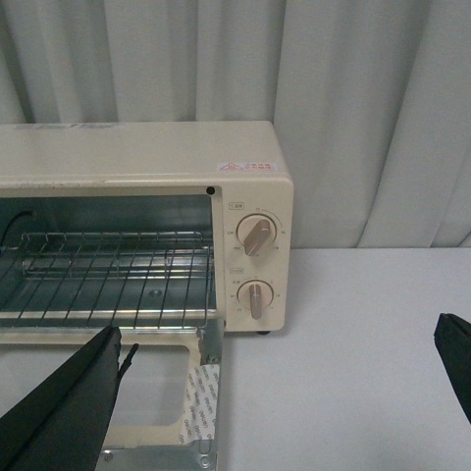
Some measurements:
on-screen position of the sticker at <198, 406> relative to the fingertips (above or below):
below
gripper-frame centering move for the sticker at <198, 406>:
left: 4 centimetres, down: 22 centimetres
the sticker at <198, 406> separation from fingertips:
27 centimetres
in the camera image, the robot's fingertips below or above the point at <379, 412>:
above
